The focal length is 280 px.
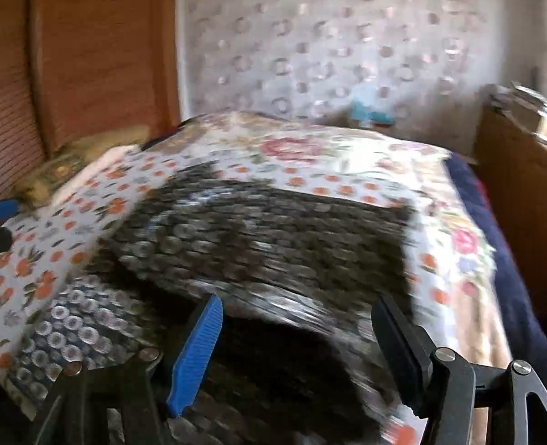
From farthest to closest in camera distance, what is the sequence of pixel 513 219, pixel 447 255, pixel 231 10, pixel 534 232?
pixel 231 10 → pixel 513 219 → pixel 534 232 → pixel 447 255

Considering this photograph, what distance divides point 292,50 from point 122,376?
6.938ft

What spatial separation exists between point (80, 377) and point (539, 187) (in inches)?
64.41

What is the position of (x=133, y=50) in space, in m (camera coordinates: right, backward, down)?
(-0.617, -0.965, -0.739)

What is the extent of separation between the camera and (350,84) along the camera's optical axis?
180.1 centimetres

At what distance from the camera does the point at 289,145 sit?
1.21 meters

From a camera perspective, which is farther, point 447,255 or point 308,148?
point 308,148

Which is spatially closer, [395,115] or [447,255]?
[447,255]

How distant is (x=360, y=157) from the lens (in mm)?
1133

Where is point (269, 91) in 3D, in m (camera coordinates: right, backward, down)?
(-0.041, -1.984, -0.974)

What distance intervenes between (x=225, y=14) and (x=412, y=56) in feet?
4.48

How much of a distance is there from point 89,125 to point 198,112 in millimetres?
1472

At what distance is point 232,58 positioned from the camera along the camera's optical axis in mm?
1904

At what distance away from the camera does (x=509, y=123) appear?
3.971 feet

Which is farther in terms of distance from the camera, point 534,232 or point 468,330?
point 534,232

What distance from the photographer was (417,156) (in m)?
1.17

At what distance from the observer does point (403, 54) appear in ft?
5.10

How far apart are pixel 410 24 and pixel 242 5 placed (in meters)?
1.18

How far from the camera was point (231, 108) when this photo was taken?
7.018 feet

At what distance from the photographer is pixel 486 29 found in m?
1.21

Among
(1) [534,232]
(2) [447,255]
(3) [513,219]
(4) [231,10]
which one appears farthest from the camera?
(4) [231,10]

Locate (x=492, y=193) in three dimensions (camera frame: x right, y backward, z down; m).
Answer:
(1.358, -1.409, -0.193)

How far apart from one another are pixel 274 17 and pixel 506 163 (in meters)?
1.79
